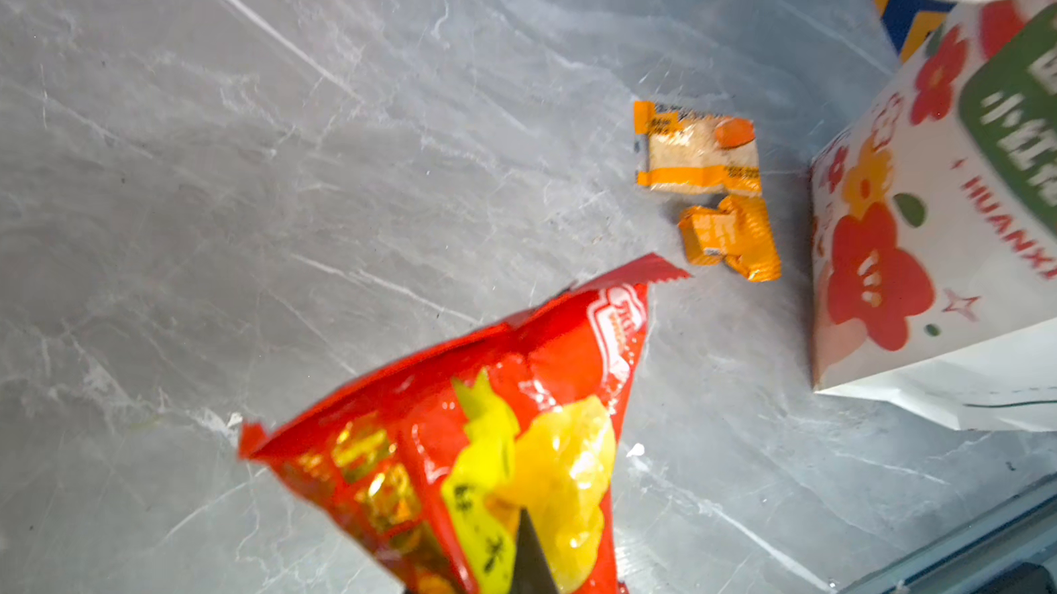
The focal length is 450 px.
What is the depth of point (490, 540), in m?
0.069
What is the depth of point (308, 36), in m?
0.321
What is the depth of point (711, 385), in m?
0.331
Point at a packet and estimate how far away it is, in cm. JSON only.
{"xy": [703, 157], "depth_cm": 36.0}
